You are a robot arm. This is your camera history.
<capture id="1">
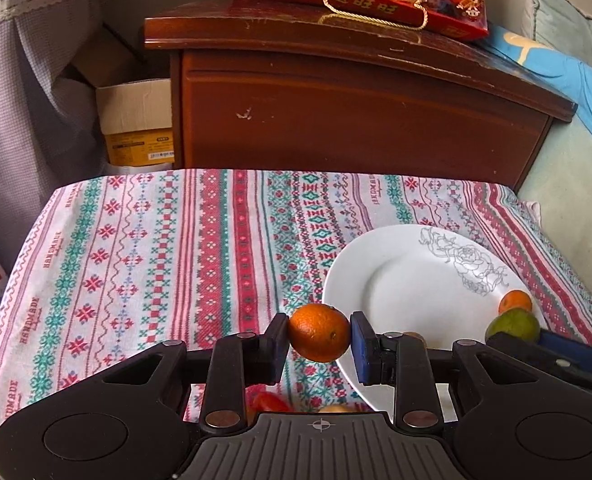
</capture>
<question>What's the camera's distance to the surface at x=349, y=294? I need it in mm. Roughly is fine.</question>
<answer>247 mm.</answer>
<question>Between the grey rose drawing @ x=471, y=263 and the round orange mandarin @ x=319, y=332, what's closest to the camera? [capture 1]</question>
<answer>The round orange mandarin.</answer>
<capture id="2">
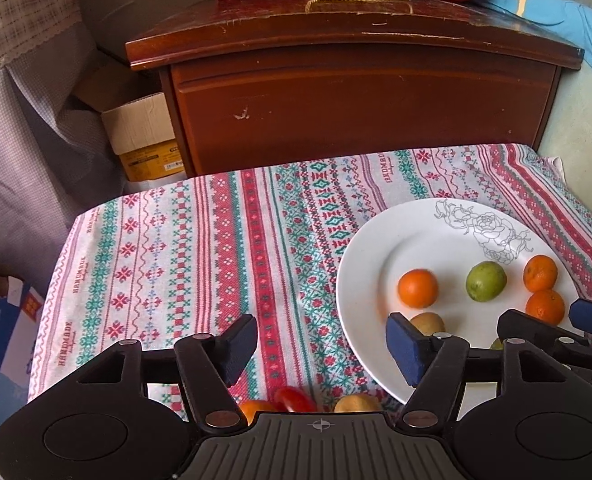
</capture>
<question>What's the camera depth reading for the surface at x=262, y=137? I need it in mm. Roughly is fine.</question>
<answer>334 mm.</answer>
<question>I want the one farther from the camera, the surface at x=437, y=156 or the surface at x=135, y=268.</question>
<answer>The surface at x=437, y=156.</answer>
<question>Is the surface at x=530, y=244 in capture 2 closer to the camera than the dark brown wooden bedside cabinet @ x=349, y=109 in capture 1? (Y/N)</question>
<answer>Y.</answer>
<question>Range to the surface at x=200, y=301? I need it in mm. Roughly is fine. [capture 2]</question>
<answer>255 mm.</answer>
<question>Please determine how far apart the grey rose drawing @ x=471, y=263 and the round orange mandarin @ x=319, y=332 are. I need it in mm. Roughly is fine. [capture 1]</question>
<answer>220 mm.</answer>
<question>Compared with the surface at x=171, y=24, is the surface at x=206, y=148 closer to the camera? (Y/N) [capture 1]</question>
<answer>N.</answer>
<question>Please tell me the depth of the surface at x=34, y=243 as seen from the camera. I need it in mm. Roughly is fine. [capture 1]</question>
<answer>248 mm.</answer>
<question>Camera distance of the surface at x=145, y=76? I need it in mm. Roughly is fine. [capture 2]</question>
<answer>617 mm.</answer>
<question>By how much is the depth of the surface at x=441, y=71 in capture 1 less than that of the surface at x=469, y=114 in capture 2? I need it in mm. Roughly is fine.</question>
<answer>55 mm.</answer>
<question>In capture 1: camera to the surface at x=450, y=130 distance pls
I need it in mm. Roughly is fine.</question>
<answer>337 mm.</answer>
